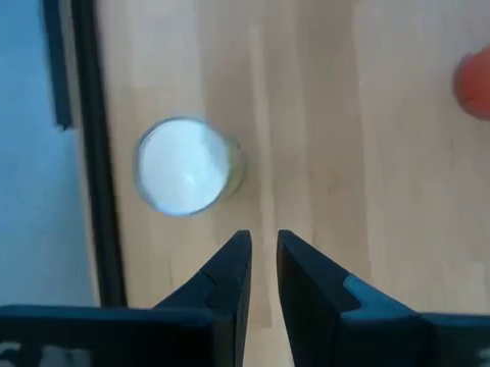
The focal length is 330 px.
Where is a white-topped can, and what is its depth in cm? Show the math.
Pixel: (189, 167)
Edge pixels: (164, 120), (208, 207)
Size in the image = sqrt((208 - 164)^2 + (207 - 120)^2) = 97 px
Real size ≈ 6.6 cm
Distance from the camera = focal length * real size / size in the image = 330 * 6.6 / 97 = 22.5 cm
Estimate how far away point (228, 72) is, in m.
0.308
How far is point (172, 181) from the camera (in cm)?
22.4
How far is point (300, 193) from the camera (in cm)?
30.4
